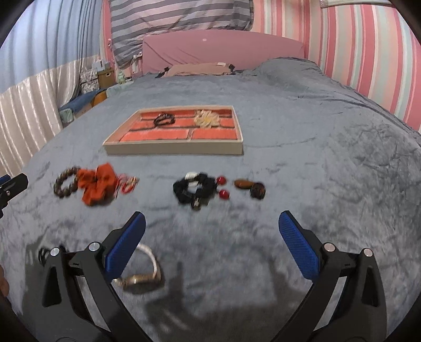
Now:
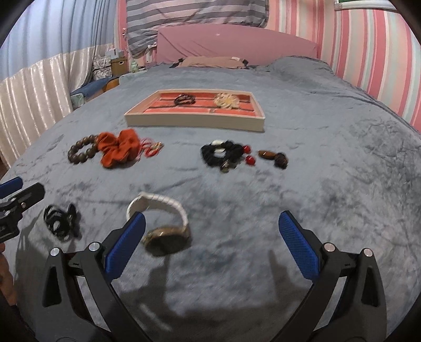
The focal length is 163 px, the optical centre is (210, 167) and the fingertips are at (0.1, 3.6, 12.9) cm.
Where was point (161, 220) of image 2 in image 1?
[137, 262]
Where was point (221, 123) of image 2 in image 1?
[197, 149]
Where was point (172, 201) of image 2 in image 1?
[144, 247]
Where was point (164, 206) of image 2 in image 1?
[138, 250]
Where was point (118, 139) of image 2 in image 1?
[97, 175]
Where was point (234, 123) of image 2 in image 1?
[210, 148]
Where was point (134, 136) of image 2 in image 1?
[110, 172]
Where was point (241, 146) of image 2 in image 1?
[214, 179]
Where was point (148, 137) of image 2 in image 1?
[124, 172]
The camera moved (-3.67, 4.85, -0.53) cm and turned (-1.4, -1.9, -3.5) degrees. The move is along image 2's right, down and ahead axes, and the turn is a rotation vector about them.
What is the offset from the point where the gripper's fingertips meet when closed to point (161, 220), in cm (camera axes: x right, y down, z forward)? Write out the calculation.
Same point in image 1: (137, 262)
Lens distortion: too large to triangulate
Depth by eye ≈ 17.6 cm
Right of the camera ≈ -5.7 cm
Down from the camera ≈ 6.1 cm
Offset = (right, down, depth) - fingertips = (-5.7, 6.1, 17.6) - (0.1, 3.6, 12.9) = (-5.8, 2.5, 4.7) cm
Between the fingers? no
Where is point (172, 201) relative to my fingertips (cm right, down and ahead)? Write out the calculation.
Same point in image 1: (144, 247)
Lens distortion: too large to triangulate
Depth by eye ≈ 17.7 cm
Right of the camera = (x - centre x) × depth / focal length = (172 - 210) × 17.7 / 163 = -4.1 cm
Down from the camera = (y - centre y) × depth / focal length = (201 - 167) × 17.7 / 163 = 3.7 cm
Offset = (right, down, depth) - fingertips = (-4.1, 3.7, 17.7) - (0.1, 3.6, 12.9) = (-4.2, 0.1, 4.8) cm
Between the fingers? no
